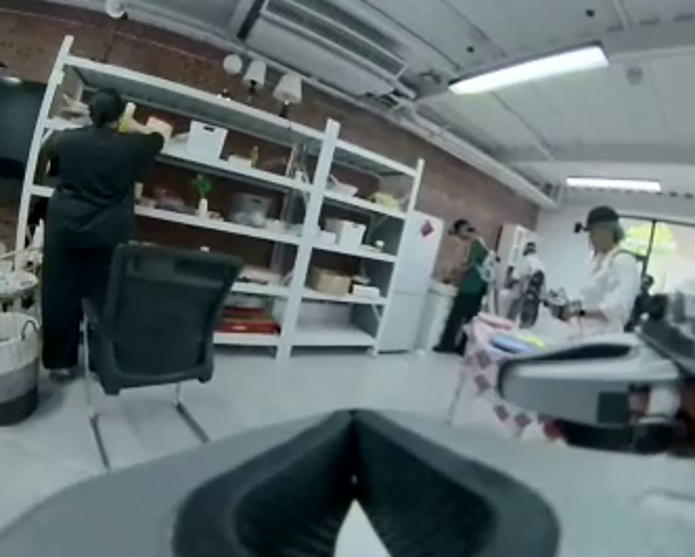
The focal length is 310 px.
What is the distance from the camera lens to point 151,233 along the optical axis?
7.250 ft

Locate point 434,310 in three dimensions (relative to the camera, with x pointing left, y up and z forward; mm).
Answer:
(-958, -364, 3428)

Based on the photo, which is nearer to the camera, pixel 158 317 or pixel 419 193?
pixel 158 317

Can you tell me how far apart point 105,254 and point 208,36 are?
1962 mm

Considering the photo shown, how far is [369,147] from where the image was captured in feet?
10.123

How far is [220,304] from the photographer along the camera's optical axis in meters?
1.261

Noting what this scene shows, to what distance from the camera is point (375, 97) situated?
9.184 feet

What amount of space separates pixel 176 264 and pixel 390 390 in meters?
1.909

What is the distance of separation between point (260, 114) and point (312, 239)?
98.9 centimetres

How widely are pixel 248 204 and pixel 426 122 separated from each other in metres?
2.019

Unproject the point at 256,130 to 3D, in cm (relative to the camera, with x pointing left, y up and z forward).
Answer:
(74.6, 120.9, 236.3)

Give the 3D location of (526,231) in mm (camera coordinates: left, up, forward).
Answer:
(-2750, 694, 4461)

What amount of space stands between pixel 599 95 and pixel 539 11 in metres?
1.119

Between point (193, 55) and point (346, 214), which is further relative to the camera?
point (346, 214)

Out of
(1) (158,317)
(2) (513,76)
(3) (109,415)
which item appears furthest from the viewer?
(2) (513,76)

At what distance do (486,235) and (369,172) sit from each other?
2.279m

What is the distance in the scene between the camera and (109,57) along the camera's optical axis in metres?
1.751

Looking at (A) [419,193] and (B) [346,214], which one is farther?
(A) [419,193]

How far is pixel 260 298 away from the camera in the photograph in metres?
2.777

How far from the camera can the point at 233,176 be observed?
244.8 centimetres

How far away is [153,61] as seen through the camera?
1938 mm

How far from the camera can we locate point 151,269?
0.955 metres

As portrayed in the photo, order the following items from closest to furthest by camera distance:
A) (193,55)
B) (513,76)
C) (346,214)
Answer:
1. (513,76)
2. (193,55)
3. (346,214)
